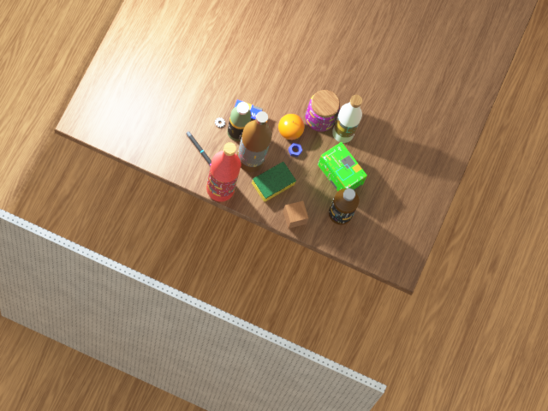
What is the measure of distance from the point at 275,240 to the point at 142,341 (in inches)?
30.00

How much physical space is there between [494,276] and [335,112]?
104.5 centimetres

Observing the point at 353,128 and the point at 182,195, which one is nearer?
the point at 353,128

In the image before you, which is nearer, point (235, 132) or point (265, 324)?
point (235, 132)

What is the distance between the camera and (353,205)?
4212 millimetres

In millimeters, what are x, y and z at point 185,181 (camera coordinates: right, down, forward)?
(-237, -63, 4313)

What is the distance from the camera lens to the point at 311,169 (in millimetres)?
4364

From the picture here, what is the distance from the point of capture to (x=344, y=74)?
14.658ft

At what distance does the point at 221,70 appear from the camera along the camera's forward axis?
443.0cm

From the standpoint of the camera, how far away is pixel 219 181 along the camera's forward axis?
4162 millimetres

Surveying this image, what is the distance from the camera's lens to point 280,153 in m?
4.369

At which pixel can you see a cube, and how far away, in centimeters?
(295, 214), 426.4 centimeters

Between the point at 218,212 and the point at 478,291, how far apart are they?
2.785 feet

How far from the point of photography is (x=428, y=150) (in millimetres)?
4421

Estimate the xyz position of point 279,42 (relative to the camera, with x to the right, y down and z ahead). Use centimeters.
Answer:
(1.5, -45.3, 447.7)

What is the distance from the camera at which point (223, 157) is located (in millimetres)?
4076

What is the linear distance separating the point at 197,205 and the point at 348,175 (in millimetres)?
872

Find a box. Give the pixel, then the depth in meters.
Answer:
(342, 168), 4.295 meters
